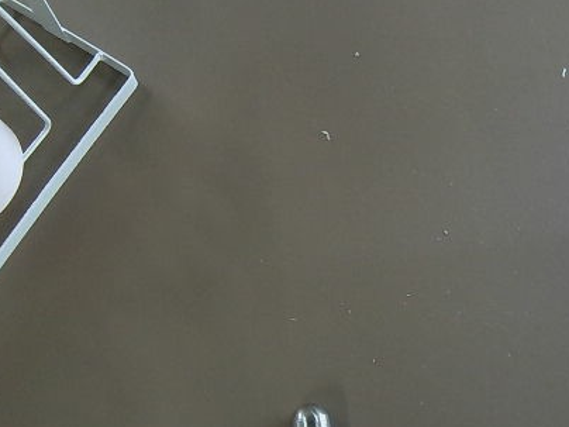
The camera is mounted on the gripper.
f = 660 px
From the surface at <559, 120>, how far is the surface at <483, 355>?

Roughly 17.2 cm.

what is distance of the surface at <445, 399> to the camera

Roughly 39.3 cm.

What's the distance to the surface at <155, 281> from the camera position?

Roughly 40.7 cm.

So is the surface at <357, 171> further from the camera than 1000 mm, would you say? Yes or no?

No.

